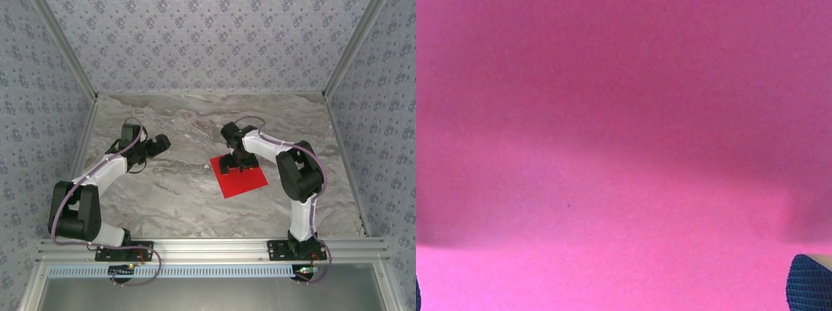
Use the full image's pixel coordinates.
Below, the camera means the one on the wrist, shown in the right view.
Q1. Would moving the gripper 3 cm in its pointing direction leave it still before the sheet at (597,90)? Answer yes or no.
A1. no

